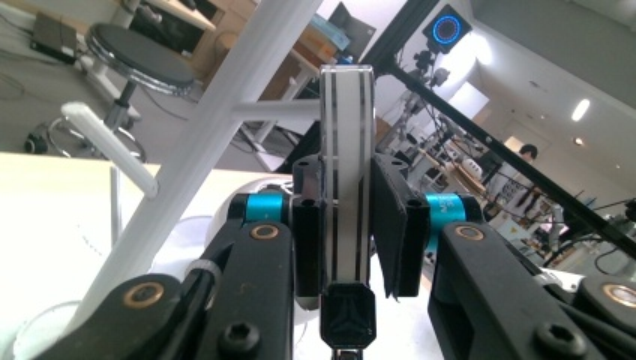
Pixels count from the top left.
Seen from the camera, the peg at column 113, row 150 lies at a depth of 12.3 centimeters.
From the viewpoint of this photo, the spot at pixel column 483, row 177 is 265.5 centimeters away.
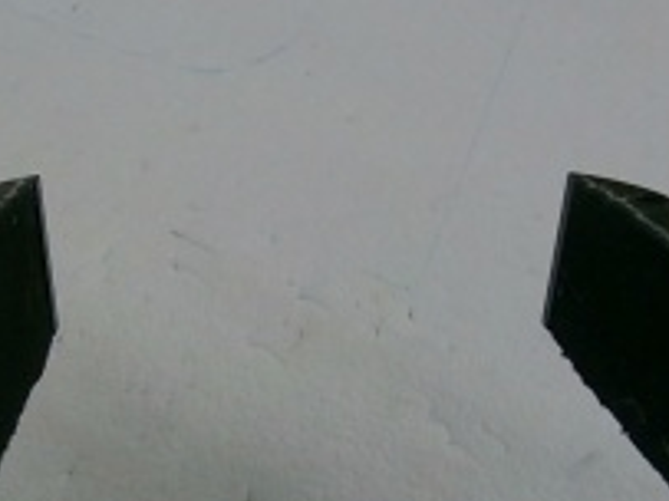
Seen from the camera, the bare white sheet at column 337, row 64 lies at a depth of 24.8 centimeters.
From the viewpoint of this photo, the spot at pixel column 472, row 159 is 22.7 centimeters away.
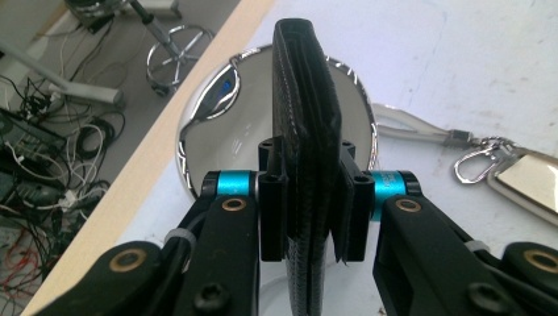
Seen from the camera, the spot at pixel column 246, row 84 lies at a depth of 21.8 centimeters.
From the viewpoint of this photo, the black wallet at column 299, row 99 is 7.7 centimeters away.
